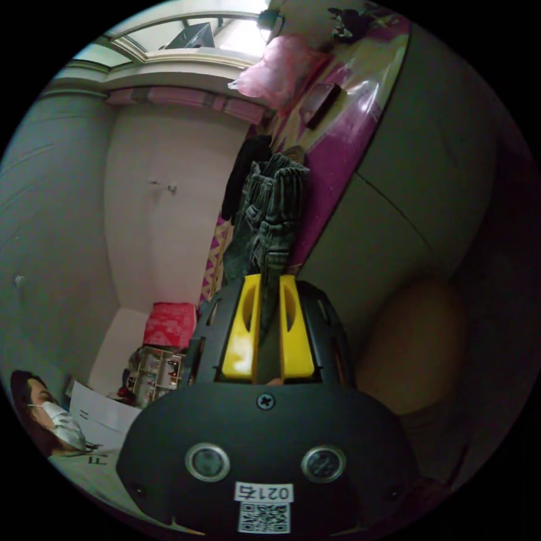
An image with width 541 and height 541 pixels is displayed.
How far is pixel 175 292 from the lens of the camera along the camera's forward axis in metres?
3.48

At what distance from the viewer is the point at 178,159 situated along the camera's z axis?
6.485 ft

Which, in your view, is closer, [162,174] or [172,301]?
[162,174]

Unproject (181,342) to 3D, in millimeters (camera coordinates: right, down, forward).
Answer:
(-1977, 1574, 3083)

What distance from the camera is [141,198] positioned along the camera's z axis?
7.117 ft

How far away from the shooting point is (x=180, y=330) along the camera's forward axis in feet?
10.68

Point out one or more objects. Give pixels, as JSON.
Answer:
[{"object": "black garment", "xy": [241, 174]}, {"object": "jeans", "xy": [271, 197]}, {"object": "pink bag", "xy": [281, 64]}, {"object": "person", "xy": [45, 410]}]

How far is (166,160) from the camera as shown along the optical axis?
1935 mm

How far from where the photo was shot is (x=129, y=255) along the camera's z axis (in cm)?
270.1

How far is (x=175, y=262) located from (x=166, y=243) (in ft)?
1.54

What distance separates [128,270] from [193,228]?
1.98 meters

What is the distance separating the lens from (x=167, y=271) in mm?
3113

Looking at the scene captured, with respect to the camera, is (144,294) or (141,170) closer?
(141,170)

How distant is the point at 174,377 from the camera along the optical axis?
275.6 cm

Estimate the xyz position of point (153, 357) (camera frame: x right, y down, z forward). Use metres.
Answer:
(-2.731, 1.997, 2.897)

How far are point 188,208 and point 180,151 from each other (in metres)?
0.97

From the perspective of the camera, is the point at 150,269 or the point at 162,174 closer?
the point at 162,174

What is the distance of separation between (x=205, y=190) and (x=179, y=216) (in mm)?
642
